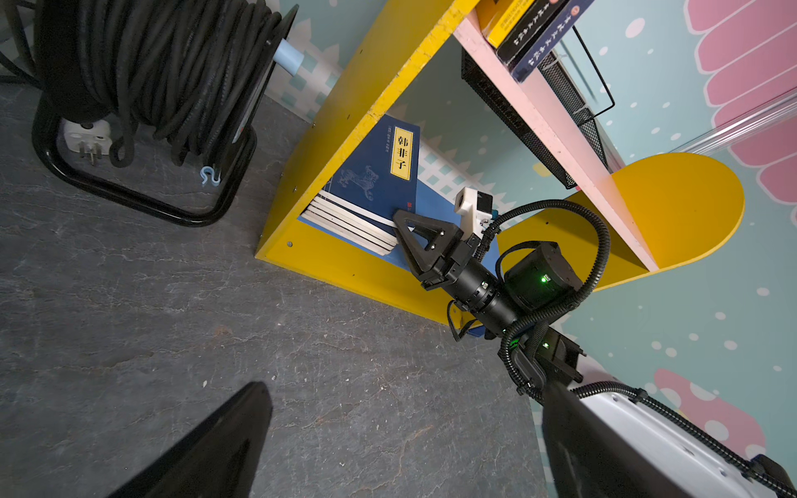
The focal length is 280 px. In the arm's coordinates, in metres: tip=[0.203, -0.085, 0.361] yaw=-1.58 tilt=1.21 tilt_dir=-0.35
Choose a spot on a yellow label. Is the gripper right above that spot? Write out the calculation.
Yellow label: pixel (402, 137)
Where the gripper would land: (196, 432)
Gap right in the image ≈ 0.110 m
Gap up in the image ≈ 0.363 m
Image right, in the arm's axes = (cos(yaw), sin(yaw)) = (cos(-1.58), sin(-1.58)) = (-0.009, -1.000)
Image up, in the arm's axes = (-sin(yaw), cos(yaw)) = (1.000, -0.009)
Move = gap right × image right + gap up × image up = 0.110 × (-0.009, -1.000) + 0.363 × (1.000, -0.009) = (0.362, -0.113) m
Target = tip + move = (0.203, -0.085) + (0.362, -0.113) = (0.565, -0.198) m
Length of the move = √(0.362² + (-0.113)²) = 0.379 m
Lined up (within 0.02 m)? 0.379 ≥ 0.02, so no
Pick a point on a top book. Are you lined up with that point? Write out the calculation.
Top book: pixel (502, 19)
Where the gripper would land: (196, 432)
Gap right in the image ≈ 0.027 m
Gap up in the image ≈ 0.204 m
Image right, in the arm's axes = (cos(yaw), sin(yaw)) = (cos(-1.58), sin(-1.58)) = (-0.009, -1.000)
Image up, in the arm's axes = (-sin(yaw), cos(yaw)) = (1.000, -0.009)
Move = gap right × image right + gap up × image up = 0.027 × (-0.009, -1.000) + 0.204 × (1.000, -0.009) = (0.204, -0.029) m
Target = tip + move = (0.203, -0.085) + (0.204, -0.029) = (0.407, -0.114) m
Length of the move = √(0.204² + (-0.029)²) = 0.206 m
Lined up (within 0.02 m)? 0.206 ≥ 0.02, so no
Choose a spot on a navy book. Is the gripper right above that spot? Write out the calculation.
Navy book: pixel (372, 185)
Where the gripper would land: (196, 432)
Gap right in the image ≈ 0.074 m
Gap up in the image ≈ 0.256 m
Image right, in the arm's axes = (cos(yaw), sin(yaw)) = (cos(-1.58), sin(-1.58)) = (-0.009, -1.000)
Image up, in the arm's axes = (-sin(yaw), cos(yaw)) = (1.000, -0.009)
Move = gap right × image right + gap up × image up = 0.074 × (-0.009, -1.000) + 0.256 × (1.000, -0.009) = (0.255, -0.076) m
Target = tip + move = (0.203, -0.085) + (0.255, -0.076) = (0.458, -0.161) m
Length of the move = √(0.255² + (-0.076)²) = 0.266 m
Lined up (within 0.02 m)? 0.266 ≥ 0.02, so no
